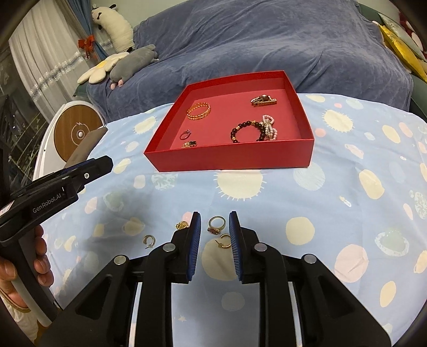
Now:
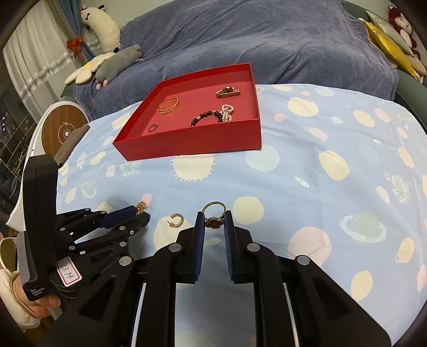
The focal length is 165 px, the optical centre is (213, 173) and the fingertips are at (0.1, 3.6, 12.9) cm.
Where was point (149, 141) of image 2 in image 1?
[190, 153]
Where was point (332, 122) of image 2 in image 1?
[366, 139]
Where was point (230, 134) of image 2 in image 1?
[280, 151]
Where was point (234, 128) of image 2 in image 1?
[286, 147]
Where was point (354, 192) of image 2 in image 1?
[387, 210]
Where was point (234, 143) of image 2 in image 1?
[281, 160]
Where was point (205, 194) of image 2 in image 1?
[256, 214]
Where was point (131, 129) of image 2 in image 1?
[162, 136]
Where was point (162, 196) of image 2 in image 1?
[206, 215]
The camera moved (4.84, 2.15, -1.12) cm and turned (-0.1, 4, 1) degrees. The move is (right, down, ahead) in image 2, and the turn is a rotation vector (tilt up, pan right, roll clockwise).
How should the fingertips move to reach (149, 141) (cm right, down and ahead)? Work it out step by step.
Same point in image 1: (190, 153)
Lens distortion: too large to triangulate
Estimated depth ≈ 22.8 cm
Right of the camera ≈ -9.5 cm
Down from the camera ≈ -4.7 cm
Offset = (right, down, depth) - fingertips = (-9.5, -4.7, 22.8) - (0.1, 3.6, 12.9) = (-9.6, -8.3, 9.9) cm
Between the fingers? no
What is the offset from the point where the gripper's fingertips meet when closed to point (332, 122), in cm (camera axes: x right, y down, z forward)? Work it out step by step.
Same point in image 1: (366, 139)
Lens distortion: too large to triangulate
Estimated depth ≈ 21.8 cm
Right of the camera ≈ 20.4 cm
Down from the camera ≈ -8.6 cm
Offset = (right, down, depth) - fingertips = (20.4, -8.6, 21.8) - (0.1, 3.6, 12.9) = (20.3, -12.2, 8.9) cm
Between the fingers? no
